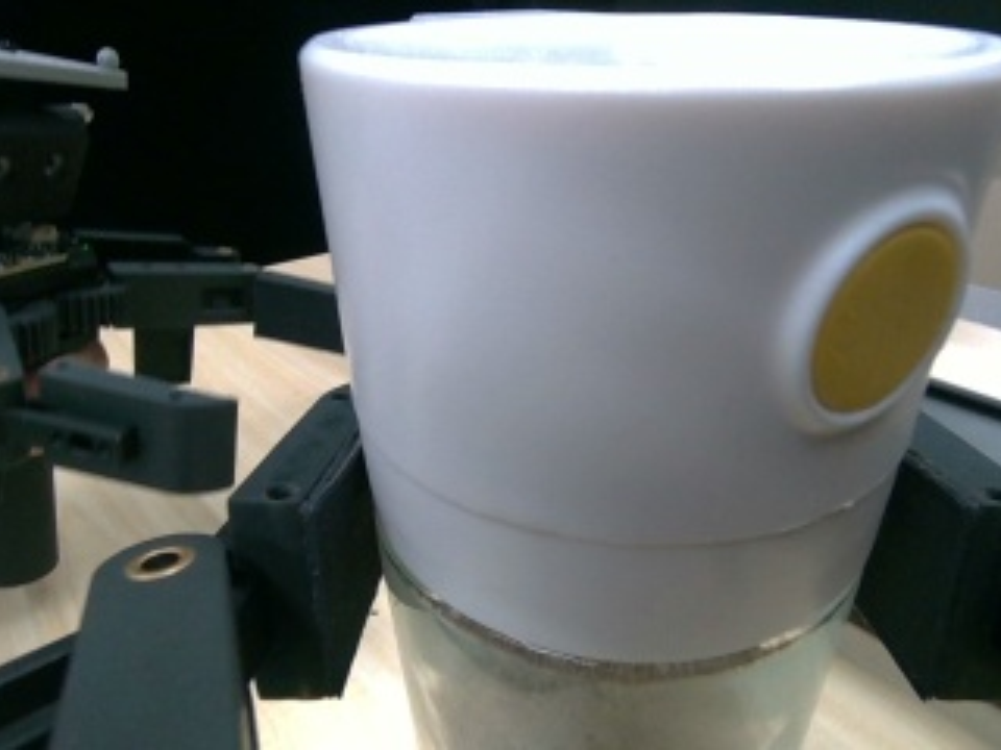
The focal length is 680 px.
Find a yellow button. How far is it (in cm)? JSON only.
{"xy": [886, 314], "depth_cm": 5.4}
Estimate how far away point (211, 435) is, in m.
0.146
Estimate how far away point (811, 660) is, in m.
0.077
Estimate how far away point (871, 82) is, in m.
0.044
